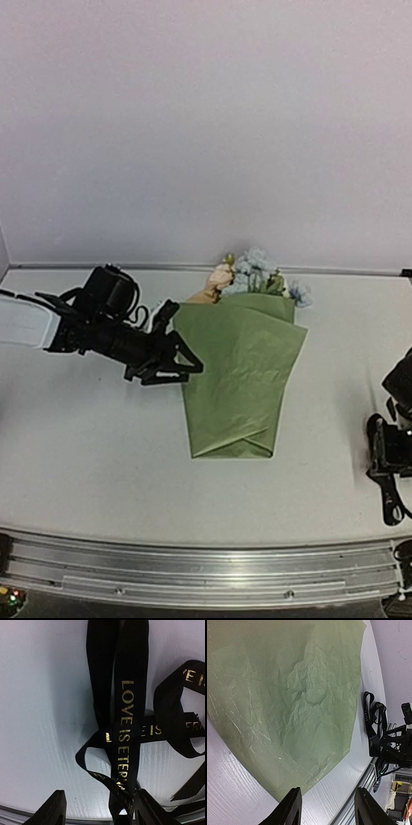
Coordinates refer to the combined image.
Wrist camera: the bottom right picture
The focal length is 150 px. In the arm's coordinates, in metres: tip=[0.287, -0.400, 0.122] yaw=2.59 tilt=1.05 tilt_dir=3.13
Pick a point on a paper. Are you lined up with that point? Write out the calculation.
Paper: pixel (282, 692)
Spot straight below the gripper: (261, 766)
Gap right in the image ≈ 0.008 m
Gap up in the image ≈ 0.079 m
Image right, in the arm's axes = (cos(yaw), sin(yaw)) = (cos(2.59), sin(2.59)) = (-0.852, 0.524)
Image up, in the arm's axes = (-sin(yaw), cos(yaw)) = (-0.524, -0.852)
Move = gap right × image right + gap up × image up = 0.008 × (-0.852, 0.524) + 0.079 × (-0.524, -0.852) = (-0.048, -0.063) m
New position = tip + move = (0.287, -0.400) + (-0.048, -0.063) = (0.239, -0.463) m
Length of the move = √((-0.048)² + (-0.063)²) = 0.079 m
Lined up (within 0.02 m)? 0.079 ≥ 0.02, so no
